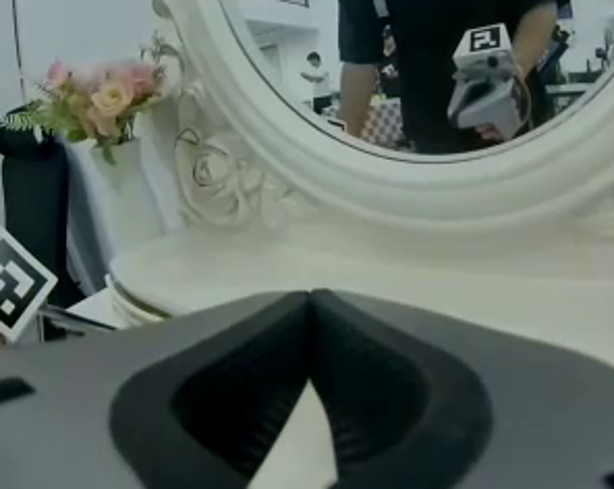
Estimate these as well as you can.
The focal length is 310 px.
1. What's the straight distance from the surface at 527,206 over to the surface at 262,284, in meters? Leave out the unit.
0.242
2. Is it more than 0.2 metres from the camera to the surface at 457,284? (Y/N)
Y.
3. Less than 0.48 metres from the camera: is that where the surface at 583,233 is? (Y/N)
Y.
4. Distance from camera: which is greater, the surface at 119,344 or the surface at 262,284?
surface at 262,284
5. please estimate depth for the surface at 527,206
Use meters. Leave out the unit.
0.201
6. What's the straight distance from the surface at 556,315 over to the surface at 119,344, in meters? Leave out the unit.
0.261
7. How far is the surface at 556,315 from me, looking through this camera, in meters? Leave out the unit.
0.203
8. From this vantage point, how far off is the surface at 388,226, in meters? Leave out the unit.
0.274
